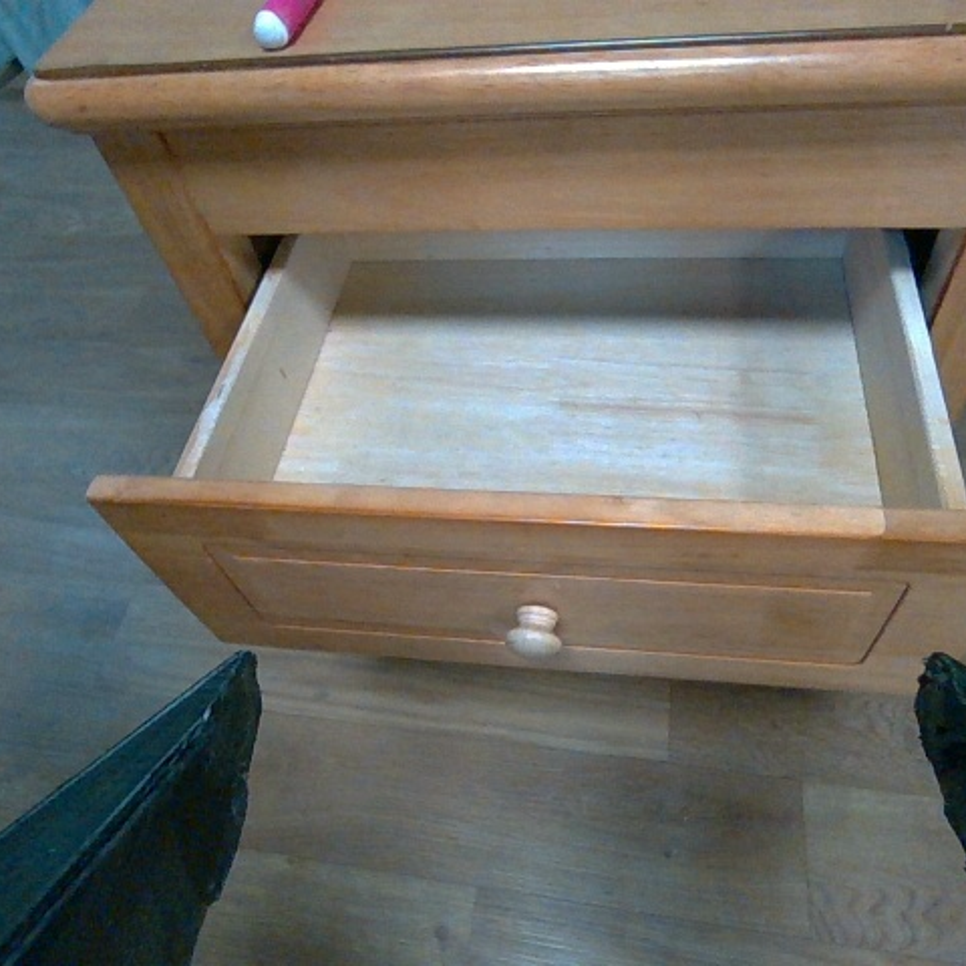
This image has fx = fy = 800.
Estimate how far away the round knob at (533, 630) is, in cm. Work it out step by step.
Actual size ~ 2.1 cm
Opposite edges: (533, 606), (533, 657)
Size in the image = 657 - 606 = 51 px
Distance = focal length * actual size / size in the image = 800 * 2.1 / 51 = 32.9 cm
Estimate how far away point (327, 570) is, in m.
0.350
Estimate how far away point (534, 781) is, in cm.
63.3
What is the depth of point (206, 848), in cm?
8.4
